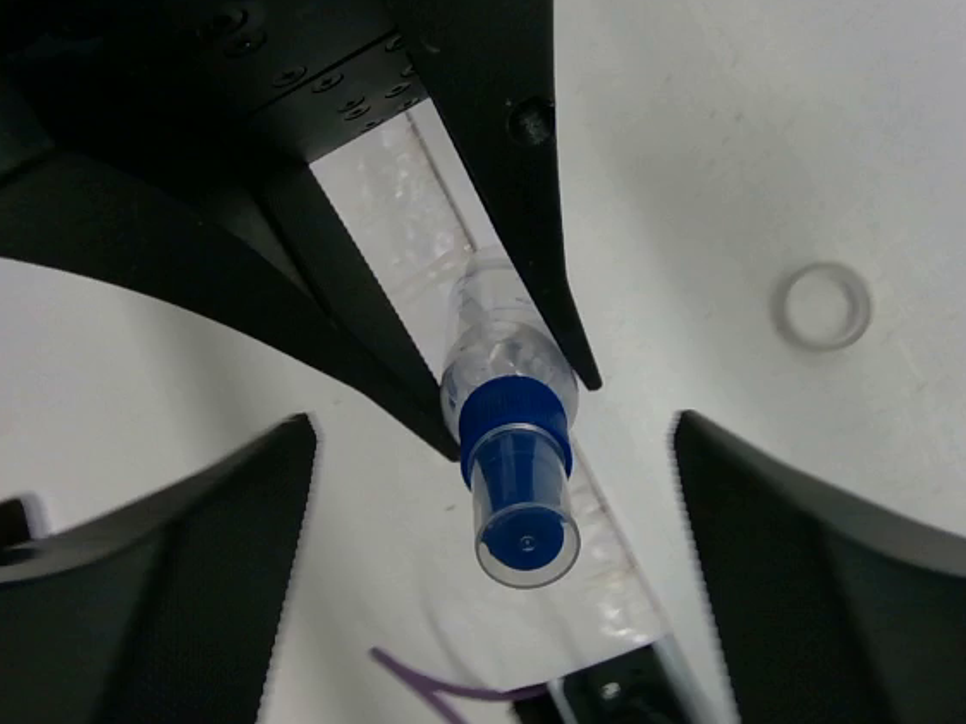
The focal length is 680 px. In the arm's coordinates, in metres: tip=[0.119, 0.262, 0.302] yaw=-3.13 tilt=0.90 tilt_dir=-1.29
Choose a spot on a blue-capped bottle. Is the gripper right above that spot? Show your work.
Blue-capped bottle: at (509, 380)
Where the gripper would land: (495, 403)
Gap right in the image: about 0.006 m
Gap up in the image: about 0.006 m
Image right, in the arm's axes = (cos(yaw), sin(yaw)) = (cos(-3.13), sin(-3.13)) = (-1.000, -0.012)
Image up, in the arm's axes = (-sin(yaw), cos(yaw)) = (0.012, -1.000)
Move = gap right * image right + gap up * image up = 0.006 * (-1.000, -0.012) + 0.006 * (0.012, -1.000) = (-0.006, -0.006) m
Target = tip + move = (0.119, 0.262) + (-0.006, -0.006) = (0.113, 0.256) m
Distance to move = sqrt((-0.006)^2 + (-0.006)^2) = 0.008 m
Lined up (within 0.02 m)? 0.008 < 0.02, so yes
